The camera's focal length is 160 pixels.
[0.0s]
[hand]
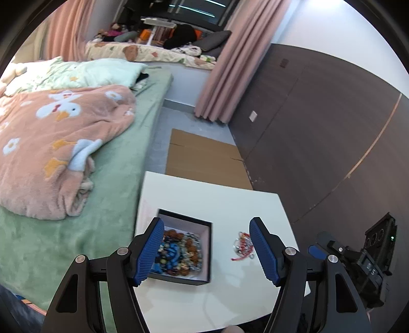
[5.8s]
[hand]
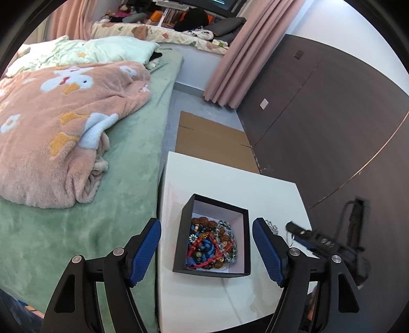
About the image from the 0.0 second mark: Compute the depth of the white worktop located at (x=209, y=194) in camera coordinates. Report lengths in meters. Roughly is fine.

0.42 metres from the camera.

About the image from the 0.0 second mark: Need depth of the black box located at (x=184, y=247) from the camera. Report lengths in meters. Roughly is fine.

About 0.27 metres from the camera.

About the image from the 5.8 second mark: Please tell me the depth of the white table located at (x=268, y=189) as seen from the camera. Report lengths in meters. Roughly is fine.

Close to 0.43 metres.

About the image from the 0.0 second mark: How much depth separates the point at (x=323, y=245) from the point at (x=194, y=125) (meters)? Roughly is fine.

About 1.46 metres.

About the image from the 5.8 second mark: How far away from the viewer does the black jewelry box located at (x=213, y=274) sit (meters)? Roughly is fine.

0.19 metres or so.

